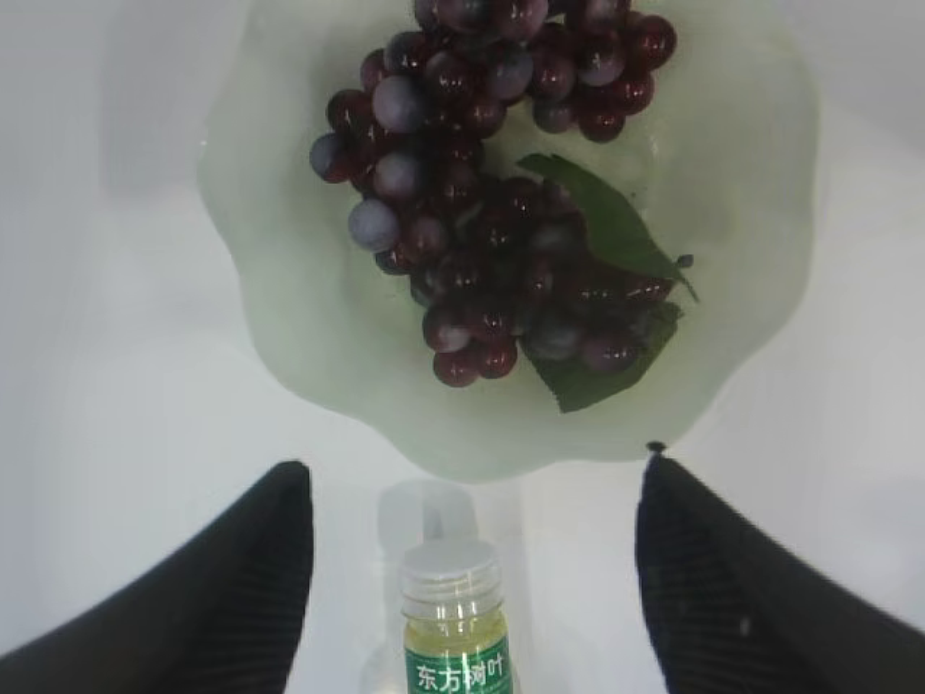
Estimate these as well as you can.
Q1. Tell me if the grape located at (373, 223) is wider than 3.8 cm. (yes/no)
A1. no

